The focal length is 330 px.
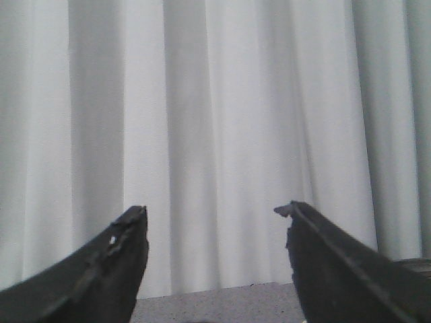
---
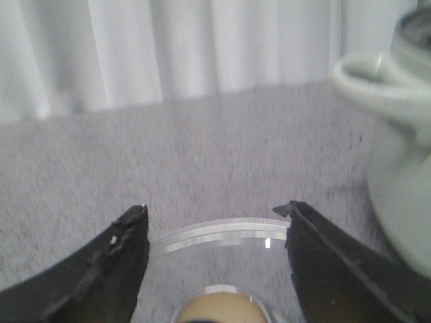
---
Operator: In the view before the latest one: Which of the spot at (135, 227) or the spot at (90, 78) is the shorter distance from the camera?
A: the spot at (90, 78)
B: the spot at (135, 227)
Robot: B
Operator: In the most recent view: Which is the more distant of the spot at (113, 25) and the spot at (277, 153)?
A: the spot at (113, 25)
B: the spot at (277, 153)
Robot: A
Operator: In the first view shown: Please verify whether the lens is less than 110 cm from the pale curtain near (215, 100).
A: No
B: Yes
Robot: B
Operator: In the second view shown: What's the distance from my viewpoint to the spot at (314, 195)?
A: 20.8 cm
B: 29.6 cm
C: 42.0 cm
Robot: B
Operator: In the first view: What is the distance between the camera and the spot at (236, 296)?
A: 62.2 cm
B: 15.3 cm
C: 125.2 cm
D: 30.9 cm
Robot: A
